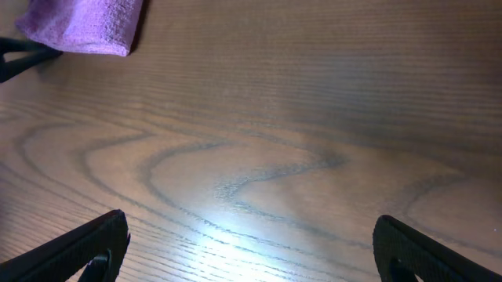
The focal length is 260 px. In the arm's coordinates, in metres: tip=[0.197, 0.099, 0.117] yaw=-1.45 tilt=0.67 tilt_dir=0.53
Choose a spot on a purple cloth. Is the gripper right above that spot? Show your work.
Purple cloth: at (77, 26)
Where the gripper would land: (294, 207)
Offset right in the image: about -0.233 m
Offset up in the image: about 0.194 m
Image right, in the arm's axes = (cos(yaw), sin(yaw)) = (cos(-1.45), sin(-1.45)) = (0.121, -0.993)
Image up, in the arm's axes = (-sin(yaw), cos(yaw)) = (0.993, 0.121)
Move = offset right * image right + offset up * image up = -0.233 * (0.121, -0.993) + 0.194 * (0.993, 0.121) = (0.164, 0.255) m
New position = tip + move = (0.197, 0.099) + (0.164, 0.255) = (0.361, 0.354) m
Length of the move = sqrt(0.164^2 + 0.255^2) = 0.303 m
Lined up (within 0.02 m)? 0.303 >= 0.02, so no
